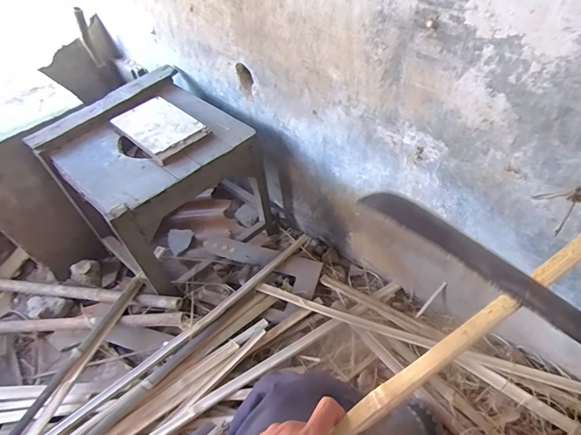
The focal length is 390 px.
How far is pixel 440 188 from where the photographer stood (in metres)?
0.780

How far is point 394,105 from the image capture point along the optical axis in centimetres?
73.6

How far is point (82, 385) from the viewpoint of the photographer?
1.010m

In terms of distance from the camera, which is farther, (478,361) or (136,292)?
(136,292)

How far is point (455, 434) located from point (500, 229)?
1.401 ft

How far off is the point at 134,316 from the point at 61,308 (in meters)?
0.251

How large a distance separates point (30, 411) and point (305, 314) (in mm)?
677

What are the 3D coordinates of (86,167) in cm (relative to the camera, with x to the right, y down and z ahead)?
(-49.7, -12.2, 100.9)

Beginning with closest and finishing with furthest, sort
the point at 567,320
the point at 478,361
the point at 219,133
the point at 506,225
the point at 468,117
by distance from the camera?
the point at 567,320 < the point at 468,117 < the point at 506,225 < the point at 478,361 < the point at 219,133

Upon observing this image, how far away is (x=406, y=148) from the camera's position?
0.785 metres

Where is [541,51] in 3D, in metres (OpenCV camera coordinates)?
(0.336, -0.223, 0.497)

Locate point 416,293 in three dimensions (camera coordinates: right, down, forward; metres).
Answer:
(0.360, 0.216, 1.086)

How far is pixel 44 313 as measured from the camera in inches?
45.65

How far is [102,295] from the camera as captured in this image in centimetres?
118.3

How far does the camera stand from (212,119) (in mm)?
1100

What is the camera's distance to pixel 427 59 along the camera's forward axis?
2.070ft

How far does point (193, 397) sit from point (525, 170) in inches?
34.00

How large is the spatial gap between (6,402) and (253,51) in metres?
1.024

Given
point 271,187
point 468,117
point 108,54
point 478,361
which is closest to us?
point 468,117

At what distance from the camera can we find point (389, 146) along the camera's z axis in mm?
819

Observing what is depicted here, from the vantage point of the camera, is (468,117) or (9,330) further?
(9,330)

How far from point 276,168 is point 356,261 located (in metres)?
0.378

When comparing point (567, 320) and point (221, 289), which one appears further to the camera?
point (221, 289)
